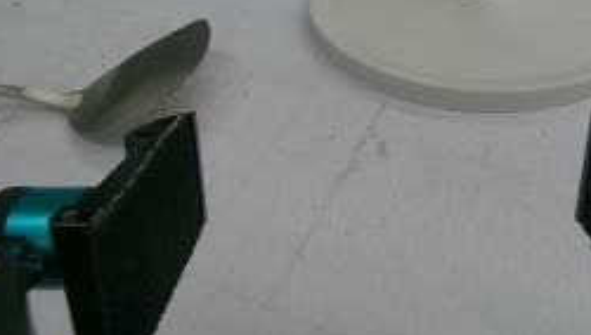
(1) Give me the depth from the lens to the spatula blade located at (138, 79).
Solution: Close to 10 in.
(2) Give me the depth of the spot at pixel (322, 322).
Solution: Close to 7 in.
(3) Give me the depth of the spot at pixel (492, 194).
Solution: Close to 8 in.
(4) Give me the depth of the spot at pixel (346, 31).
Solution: Close to 11 in.
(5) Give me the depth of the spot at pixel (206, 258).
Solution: Close to 8 in.
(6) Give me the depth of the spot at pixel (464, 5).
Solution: Close to 11 in.
